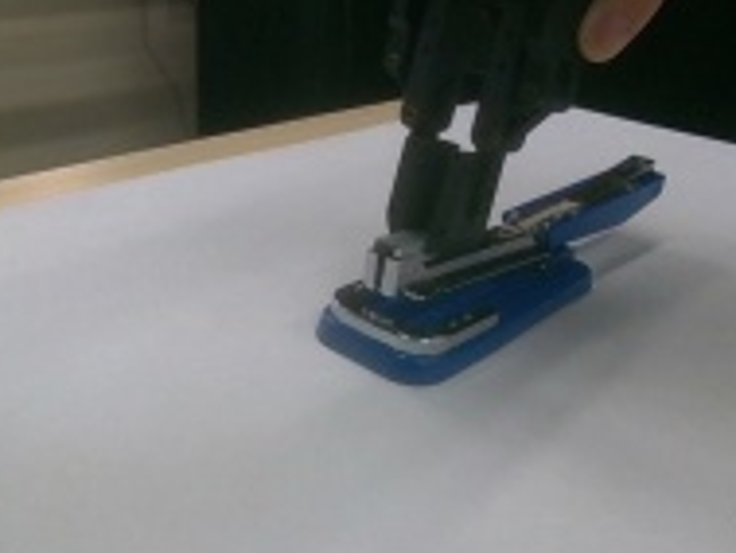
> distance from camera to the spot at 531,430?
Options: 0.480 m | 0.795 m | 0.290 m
0.290 m
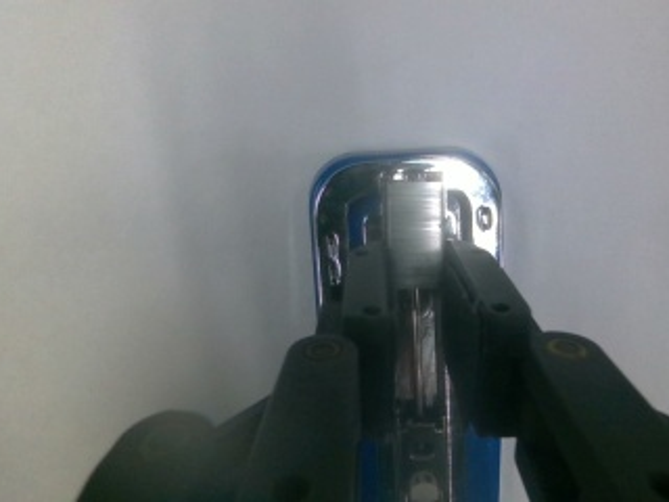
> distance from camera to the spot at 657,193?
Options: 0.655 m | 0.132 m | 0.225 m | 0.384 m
0.132 m
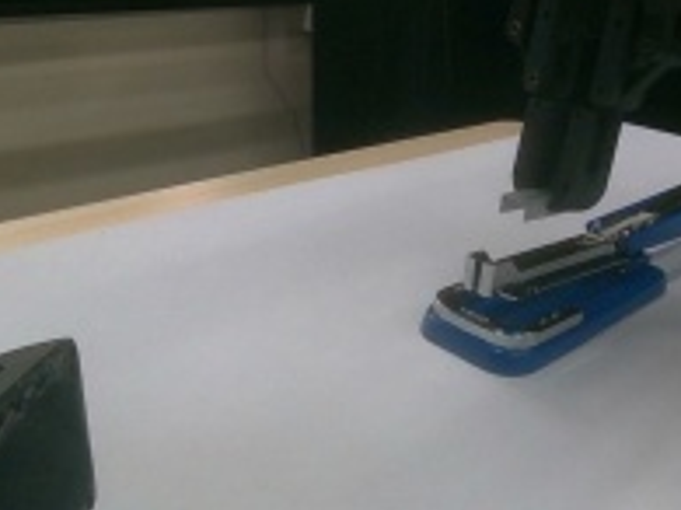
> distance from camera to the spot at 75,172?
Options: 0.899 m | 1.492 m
1.492 m
